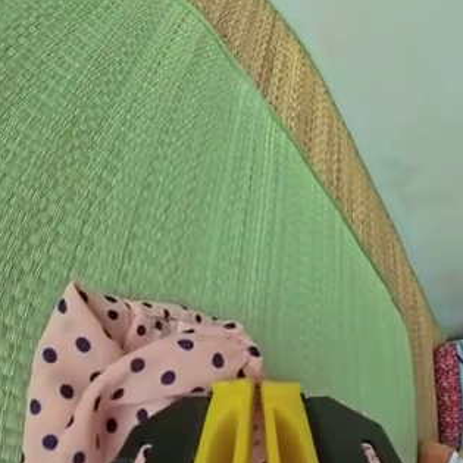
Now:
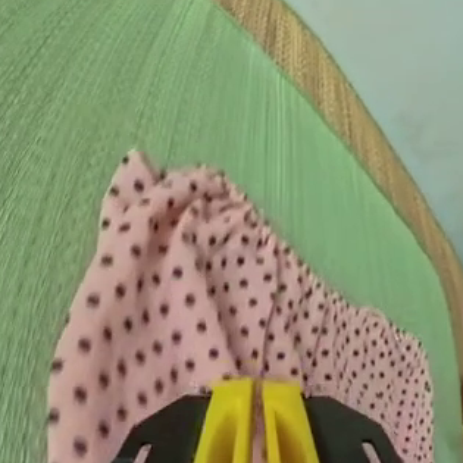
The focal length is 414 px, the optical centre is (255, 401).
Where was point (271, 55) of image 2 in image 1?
[264, 91]
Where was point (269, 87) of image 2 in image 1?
[257, 133]
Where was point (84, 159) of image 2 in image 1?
[2, 282]
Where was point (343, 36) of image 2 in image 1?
[345, 68]
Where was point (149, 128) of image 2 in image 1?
[97, 215]
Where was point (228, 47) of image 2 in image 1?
[216, 83]
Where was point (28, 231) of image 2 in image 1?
out of view
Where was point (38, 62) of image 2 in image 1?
out of view
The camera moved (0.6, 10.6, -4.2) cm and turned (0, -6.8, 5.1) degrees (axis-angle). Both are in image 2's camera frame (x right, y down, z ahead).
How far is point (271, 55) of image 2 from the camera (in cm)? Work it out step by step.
In image 1: (264, 91)
Lens distortion: too large to triangulate
Depth by eye ≈ 47.2 cm
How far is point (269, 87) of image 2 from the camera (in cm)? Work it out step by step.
In image 1: (257, 133)
Lens distortion: too large to triangulate
Depth by eye ≈ 44.5 cm
